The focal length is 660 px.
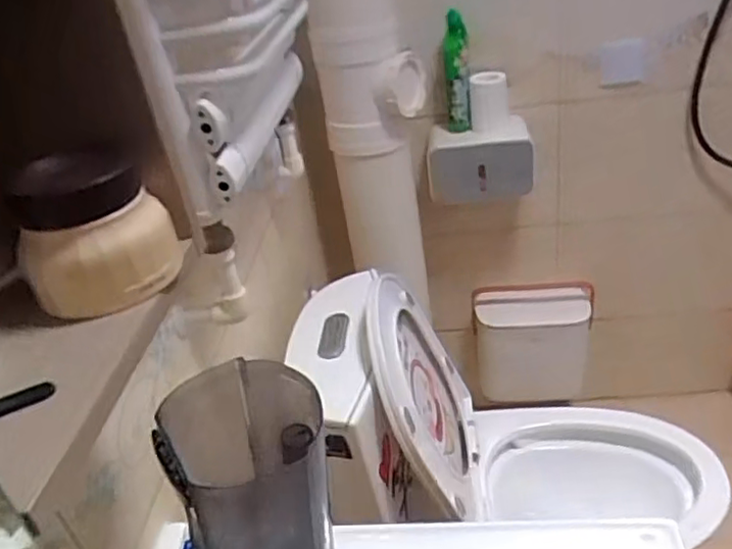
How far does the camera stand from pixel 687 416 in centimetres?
176.0

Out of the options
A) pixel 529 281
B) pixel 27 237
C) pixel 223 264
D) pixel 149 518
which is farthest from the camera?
pixel 529 281

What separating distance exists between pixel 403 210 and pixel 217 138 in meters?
0.83

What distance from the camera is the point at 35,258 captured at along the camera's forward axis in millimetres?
378

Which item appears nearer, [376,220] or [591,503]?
[591,503]

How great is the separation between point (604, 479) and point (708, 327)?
631mm

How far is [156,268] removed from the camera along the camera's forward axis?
39.5cm

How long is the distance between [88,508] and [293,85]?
701 mm

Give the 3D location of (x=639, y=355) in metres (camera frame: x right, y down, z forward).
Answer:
(0.715, 0.212, 1.716)

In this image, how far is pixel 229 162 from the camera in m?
0.70

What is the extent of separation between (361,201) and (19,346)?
1065mm

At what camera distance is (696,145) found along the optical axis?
4.456 ft

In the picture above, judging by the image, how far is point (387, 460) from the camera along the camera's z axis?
990 mm

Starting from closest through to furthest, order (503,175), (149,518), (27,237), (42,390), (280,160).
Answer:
(42,390) < (27,237) < (149,518) < (280,160) < (503,175)

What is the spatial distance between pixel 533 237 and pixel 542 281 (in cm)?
12.2

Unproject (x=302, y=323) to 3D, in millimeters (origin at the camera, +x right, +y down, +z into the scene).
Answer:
(-102, 80, 1083)

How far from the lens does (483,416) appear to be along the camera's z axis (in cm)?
132.8

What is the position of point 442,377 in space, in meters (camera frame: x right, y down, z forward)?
(0.141, 0.189, 1.220)

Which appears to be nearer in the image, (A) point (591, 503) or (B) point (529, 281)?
(A) point (591, 503)

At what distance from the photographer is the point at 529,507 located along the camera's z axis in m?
1.32

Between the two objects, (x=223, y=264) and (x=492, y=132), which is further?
(x=492, y=132)

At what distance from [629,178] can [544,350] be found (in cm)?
46.1

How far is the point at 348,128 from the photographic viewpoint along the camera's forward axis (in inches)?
50.68
